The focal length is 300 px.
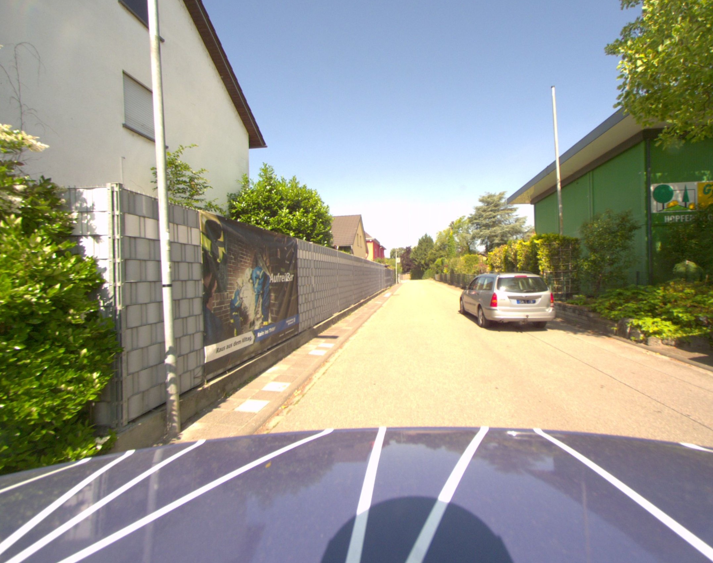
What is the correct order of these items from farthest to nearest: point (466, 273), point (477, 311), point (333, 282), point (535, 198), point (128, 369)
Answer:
1. point (466, 273)
2. point (535, 198)
3. point (333, 282)
4. point (477, 311)
5. point (128, 369)

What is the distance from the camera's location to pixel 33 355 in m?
2.26

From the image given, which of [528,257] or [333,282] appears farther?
[528,257]

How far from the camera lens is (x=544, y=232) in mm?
16556

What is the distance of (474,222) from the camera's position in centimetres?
5842

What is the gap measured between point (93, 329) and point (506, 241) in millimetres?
65707

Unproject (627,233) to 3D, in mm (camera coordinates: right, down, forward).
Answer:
(8219, -1466, 8379)

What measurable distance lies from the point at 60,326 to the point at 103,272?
0.48 metres

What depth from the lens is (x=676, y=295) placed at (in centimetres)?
620

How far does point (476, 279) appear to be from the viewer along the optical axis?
21.4 meters

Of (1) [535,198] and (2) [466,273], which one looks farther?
(2) [466,273]

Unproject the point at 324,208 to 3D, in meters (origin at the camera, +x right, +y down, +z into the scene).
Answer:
(-1.38, -3.31, 13.85)

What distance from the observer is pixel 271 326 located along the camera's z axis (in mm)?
5397

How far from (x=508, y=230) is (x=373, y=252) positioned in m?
28.9

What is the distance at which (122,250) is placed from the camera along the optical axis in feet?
9.25

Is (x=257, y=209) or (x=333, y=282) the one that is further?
(x=257, y=209)

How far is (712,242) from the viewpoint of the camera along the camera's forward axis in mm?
7499

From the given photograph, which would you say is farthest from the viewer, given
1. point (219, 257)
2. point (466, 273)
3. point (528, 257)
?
point (466, 273)

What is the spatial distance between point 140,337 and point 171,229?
43.8 inches

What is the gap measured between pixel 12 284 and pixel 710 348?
885 cm

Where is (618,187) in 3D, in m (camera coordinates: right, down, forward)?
(9.64, -3.44, 10.17)

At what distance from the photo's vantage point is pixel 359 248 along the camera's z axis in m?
30.3

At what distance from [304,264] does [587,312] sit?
7884mm
